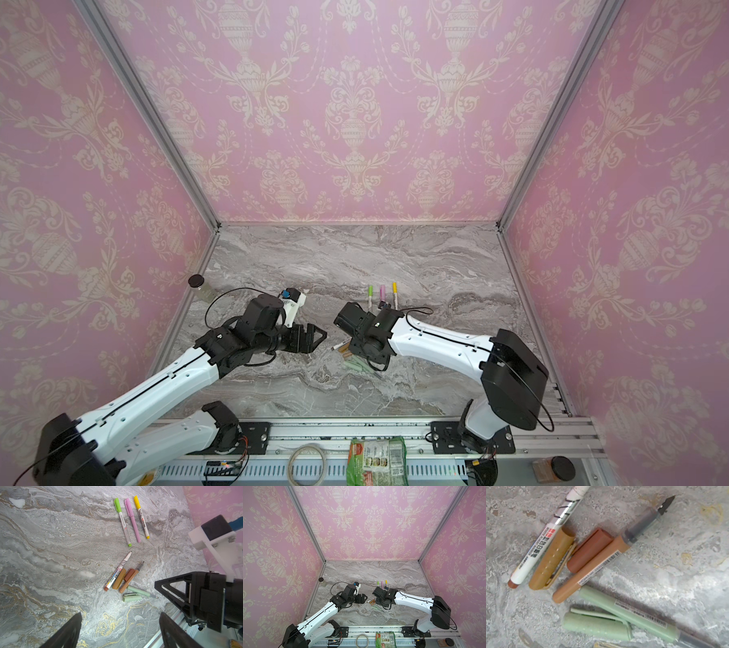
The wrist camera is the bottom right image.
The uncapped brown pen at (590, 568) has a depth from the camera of 15.7 centimeters.
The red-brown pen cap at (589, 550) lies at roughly 15.6 centimeters from the camera.
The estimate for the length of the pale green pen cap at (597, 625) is 5.6 centimeters.
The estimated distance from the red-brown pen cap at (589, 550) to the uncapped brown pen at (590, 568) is 1.3 centimeters.
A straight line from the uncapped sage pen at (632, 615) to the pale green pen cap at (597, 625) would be 3.1 centimeters long.
